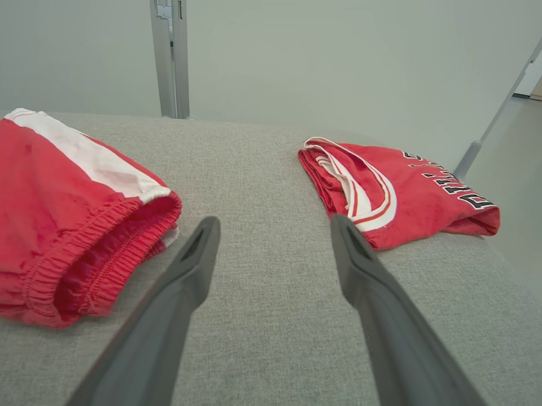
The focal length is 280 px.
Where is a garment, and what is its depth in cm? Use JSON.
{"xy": [403, 199], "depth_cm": 29.9}
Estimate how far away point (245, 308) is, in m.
0.196
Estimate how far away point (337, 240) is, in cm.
9.6
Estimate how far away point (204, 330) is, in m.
0.181
